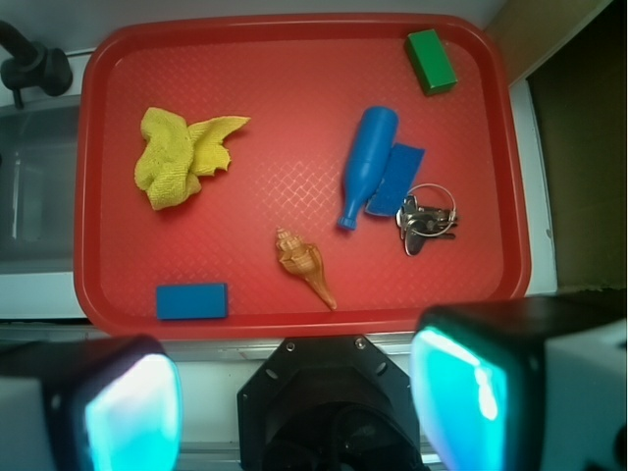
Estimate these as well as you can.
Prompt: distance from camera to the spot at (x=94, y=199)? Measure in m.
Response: 0.306

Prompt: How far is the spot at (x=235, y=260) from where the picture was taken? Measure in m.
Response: 0.305

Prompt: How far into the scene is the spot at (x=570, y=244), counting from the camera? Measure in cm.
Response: 30.0

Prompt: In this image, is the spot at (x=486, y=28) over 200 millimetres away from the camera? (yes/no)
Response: yes

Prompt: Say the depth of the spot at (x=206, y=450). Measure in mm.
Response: 294

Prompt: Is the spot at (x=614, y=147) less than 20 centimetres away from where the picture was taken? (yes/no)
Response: no

